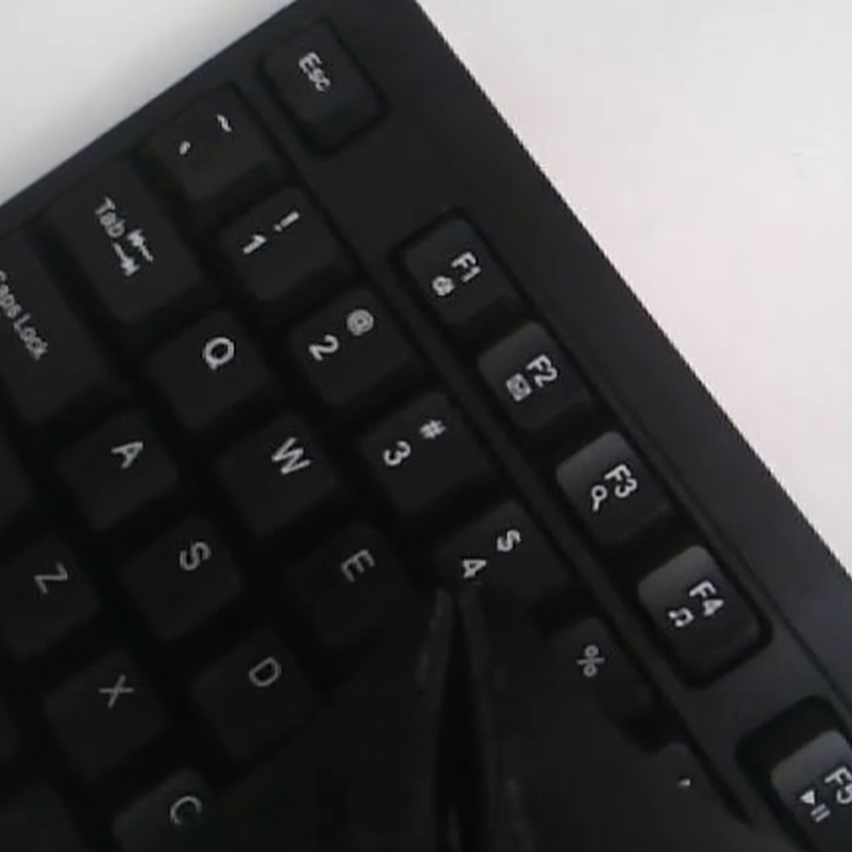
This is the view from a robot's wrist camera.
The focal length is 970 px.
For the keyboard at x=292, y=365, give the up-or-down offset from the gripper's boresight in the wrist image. 3.3 cm up
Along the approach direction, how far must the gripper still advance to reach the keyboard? about 3.8 cm
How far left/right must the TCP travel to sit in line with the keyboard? 2.3 cm to the left
